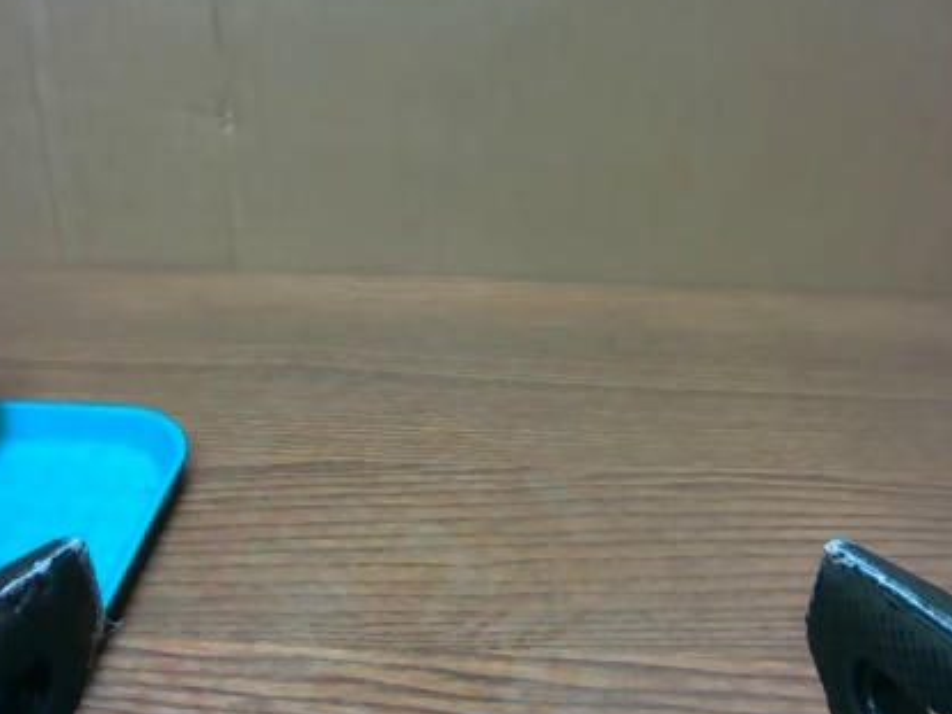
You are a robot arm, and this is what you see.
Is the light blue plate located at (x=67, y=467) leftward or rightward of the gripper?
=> Left
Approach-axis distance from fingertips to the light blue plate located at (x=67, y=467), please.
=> 24.6 cm
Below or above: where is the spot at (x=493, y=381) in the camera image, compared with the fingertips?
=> Above
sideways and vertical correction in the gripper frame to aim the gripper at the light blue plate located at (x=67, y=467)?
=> 20.3 cm left, 16.7 cm down
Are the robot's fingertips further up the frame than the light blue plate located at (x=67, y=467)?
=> No
